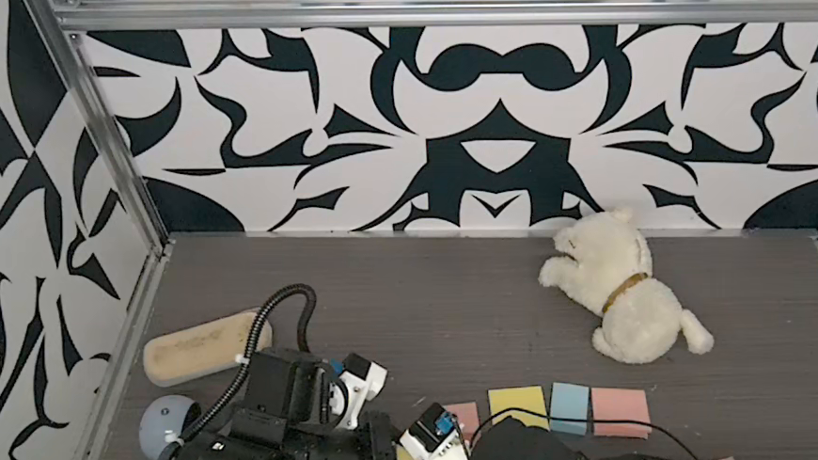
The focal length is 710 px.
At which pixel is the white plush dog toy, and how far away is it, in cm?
(604, 262), 105.4 cm
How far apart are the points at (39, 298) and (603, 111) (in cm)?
83.8
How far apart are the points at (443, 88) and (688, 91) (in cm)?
36.5
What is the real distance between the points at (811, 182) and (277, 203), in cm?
89.4
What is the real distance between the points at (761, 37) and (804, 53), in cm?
7.5
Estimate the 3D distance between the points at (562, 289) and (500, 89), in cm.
31.1
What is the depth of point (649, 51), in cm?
100.7
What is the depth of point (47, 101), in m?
0.983
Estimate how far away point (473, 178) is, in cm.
116.8
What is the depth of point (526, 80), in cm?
104.8
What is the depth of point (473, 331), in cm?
109.8
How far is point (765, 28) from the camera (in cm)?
98.5
